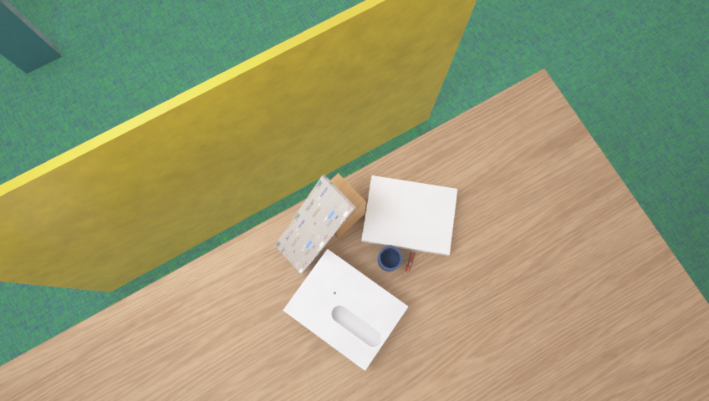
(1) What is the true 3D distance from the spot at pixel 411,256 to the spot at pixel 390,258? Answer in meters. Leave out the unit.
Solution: 0.044
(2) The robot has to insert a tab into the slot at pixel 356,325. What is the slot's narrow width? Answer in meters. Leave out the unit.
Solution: 0.032
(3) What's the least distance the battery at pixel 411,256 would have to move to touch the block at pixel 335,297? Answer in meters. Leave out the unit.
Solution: 0.059
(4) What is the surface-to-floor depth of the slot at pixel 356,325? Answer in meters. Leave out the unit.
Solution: 0.020
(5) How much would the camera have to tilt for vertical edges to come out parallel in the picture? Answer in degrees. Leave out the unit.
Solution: 78
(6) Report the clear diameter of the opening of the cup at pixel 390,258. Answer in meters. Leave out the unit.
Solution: 0.040
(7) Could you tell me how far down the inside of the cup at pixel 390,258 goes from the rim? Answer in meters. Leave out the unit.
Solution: 0.044
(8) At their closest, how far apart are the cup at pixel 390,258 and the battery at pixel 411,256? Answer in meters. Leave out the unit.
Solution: 0.016
